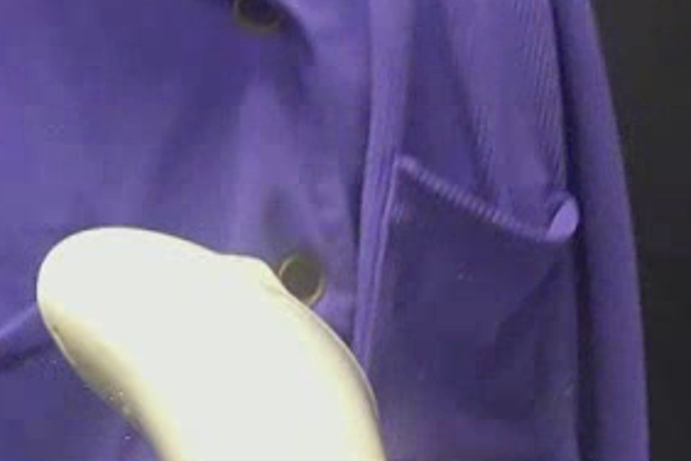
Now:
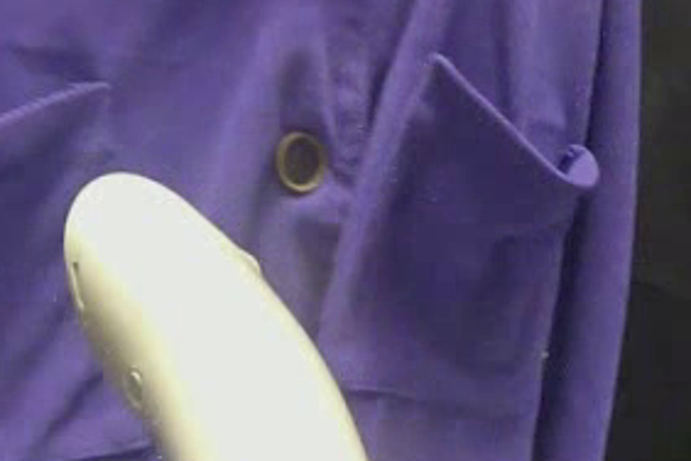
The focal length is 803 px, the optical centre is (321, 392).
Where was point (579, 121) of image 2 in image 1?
[560, 171]
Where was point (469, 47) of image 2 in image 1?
[434, 133]
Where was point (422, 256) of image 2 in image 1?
[430, 336]
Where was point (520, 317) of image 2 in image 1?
[540, 366]
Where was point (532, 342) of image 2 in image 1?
[559, 384]
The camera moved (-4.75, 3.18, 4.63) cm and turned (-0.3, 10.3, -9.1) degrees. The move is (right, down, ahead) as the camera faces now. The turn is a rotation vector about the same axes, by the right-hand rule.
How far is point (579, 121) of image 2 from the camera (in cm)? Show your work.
Match in image 1: (560, 171)
Lens distortion: too large to triangulate
Depth by eye: about 31.3 cm
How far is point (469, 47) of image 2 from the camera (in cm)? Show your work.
Match in image 1: (434, 133)
Lens distortion: too large to triangulate
Depth by eye: about 27.4 cm
